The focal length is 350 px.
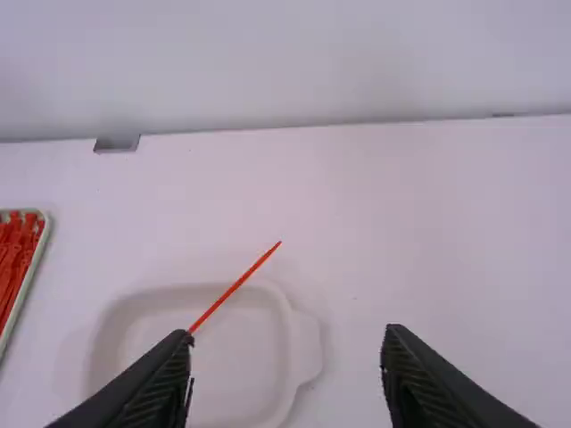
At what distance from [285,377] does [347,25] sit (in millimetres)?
383

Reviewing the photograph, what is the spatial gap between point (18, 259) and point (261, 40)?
0.383m

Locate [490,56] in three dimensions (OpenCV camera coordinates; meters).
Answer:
(0.258, -0.205, 0.438)

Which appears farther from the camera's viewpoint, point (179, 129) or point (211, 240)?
point (179, 129)

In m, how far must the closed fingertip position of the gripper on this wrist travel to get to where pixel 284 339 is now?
0.244

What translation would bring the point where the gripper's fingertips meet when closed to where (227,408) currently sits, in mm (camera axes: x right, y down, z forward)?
(-55, 142, 226)

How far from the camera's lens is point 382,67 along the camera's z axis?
450mm

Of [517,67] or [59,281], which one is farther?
[517,67]

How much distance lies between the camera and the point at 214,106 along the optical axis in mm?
497

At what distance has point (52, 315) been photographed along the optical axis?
37.6 centimetres

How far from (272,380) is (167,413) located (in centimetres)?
27.6

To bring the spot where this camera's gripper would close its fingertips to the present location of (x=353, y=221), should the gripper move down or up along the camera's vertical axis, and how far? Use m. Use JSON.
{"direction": "up", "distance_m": 0.031}

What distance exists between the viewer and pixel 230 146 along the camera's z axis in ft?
1.636

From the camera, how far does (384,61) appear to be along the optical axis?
1.451 feet

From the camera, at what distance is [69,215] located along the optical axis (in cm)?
44.4

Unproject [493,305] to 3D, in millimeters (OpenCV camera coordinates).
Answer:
(217, 92, 364)

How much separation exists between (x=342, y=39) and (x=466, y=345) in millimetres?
366

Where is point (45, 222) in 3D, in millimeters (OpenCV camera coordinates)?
(-295, 5, 424)

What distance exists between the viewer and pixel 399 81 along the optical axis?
0.468m

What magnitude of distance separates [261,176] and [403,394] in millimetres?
402

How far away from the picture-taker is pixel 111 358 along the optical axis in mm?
338

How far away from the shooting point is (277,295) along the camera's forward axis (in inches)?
13.47

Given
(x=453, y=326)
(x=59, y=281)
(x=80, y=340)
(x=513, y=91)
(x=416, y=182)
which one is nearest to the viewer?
(x=80, y=340)

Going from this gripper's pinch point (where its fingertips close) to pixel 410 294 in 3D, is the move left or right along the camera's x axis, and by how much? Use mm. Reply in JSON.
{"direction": "right", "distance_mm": 132}

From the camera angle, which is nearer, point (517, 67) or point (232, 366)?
point (232, 366)

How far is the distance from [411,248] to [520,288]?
119 mm

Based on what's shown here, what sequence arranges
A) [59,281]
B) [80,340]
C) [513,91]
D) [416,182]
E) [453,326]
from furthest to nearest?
1. [513,91]
2. [416,182]
3. [59,281]
4. [453,326]
5. [80,340]
